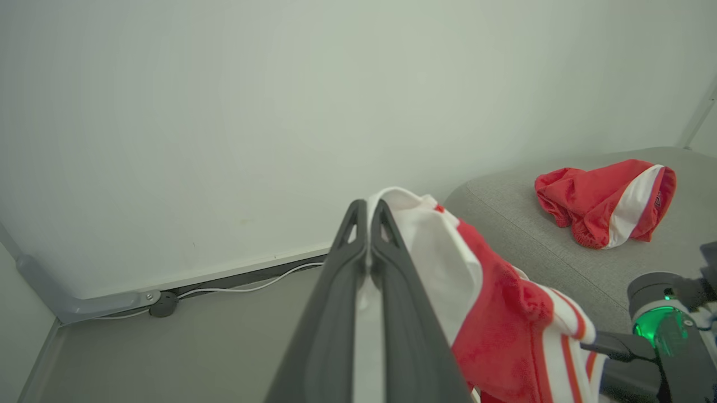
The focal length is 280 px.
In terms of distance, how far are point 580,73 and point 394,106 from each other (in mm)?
581

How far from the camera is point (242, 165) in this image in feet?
1.748

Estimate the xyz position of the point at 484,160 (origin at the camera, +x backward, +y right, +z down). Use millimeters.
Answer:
(-801, 371, -98)

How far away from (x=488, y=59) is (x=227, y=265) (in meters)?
0.770

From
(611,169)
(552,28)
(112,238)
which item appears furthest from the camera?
(552,28)

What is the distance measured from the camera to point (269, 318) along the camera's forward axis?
1.975 ft

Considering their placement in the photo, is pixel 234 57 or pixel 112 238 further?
pixel 112 238

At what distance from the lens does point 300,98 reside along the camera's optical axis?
51.0 centimetres

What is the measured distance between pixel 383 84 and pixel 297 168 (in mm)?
250

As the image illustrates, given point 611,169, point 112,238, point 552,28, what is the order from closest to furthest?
point 611,169 < point 112,238 < point 552,28

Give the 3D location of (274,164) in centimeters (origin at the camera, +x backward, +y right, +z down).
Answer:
(-55.8, -16.9, -6.0)

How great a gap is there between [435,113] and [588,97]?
57.3 centimetres

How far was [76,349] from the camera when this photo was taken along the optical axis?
499mm

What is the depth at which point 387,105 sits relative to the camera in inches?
23.19

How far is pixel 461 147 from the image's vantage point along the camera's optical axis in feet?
2.418

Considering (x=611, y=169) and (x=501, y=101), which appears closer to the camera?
(x=611, y=169)

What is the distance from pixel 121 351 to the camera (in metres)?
0.511

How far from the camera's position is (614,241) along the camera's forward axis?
0.387 metres

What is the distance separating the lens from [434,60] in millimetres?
575

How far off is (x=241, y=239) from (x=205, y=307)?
0.565ft

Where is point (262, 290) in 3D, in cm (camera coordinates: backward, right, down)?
(-65.9, -22.9, 23.3)

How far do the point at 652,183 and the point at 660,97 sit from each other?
1070 millimetres
